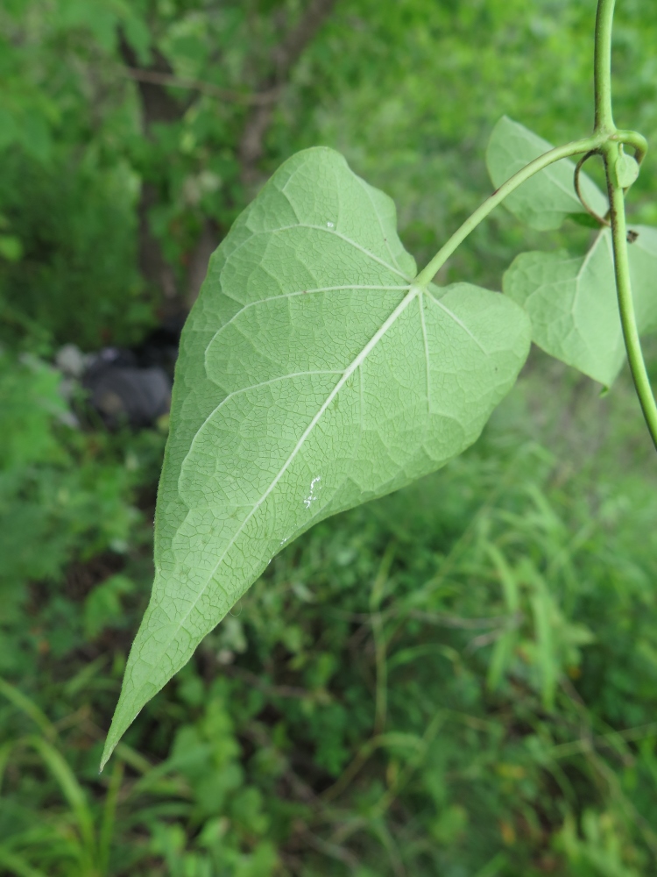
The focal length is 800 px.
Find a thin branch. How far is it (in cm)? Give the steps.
Position in the image: (200, 86)
Edges: (119, 70), (275, 100)
Size in pixels = √((275 − 119)² + (100 − 70)²) = 159 px
True size ≈ 50.0 cm
Depth = focal length × true size ÷ size in pixels = 800 × 50.0 ÷ 159 = 251.6 cm
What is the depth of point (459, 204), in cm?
218.3
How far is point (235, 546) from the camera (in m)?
0.328
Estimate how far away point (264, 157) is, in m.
2.877
